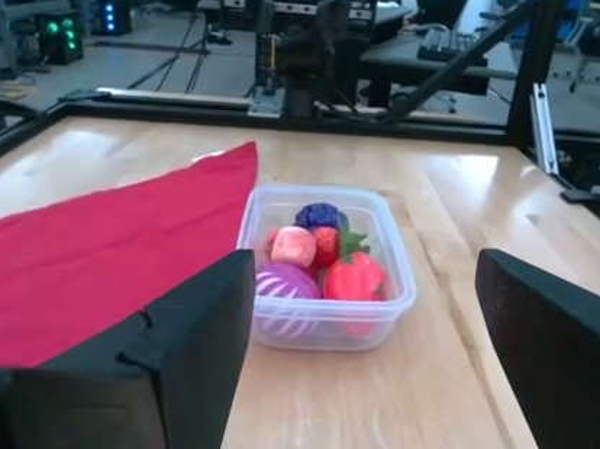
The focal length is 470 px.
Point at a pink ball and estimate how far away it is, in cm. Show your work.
Location: (296, 244)
Opposite edges: (274, 241), (314, 250)
Span in pixels = √((314 - 274)² + (250 - 241)²) = 41 px
Physical span ≈ 2.9 cm
Distance = focal length × physical span / span in pixels = 470 × 2.9 / 41 = 33.2 cm
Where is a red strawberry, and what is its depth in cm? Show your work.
Location: (325, 233)
Opposite edges: (325, 228), (325, 267)
Span in pixels = 267 - 228 = 39 px
Physical span ≈ 3.0 cm
Distance = focal length × physical span / span in pixels = 470 × 3.0 / 39 = 36.2 cm
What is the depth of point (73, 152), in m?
0.593
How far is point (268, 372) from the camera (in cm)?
30.1
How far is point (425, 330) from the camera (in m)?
0.349
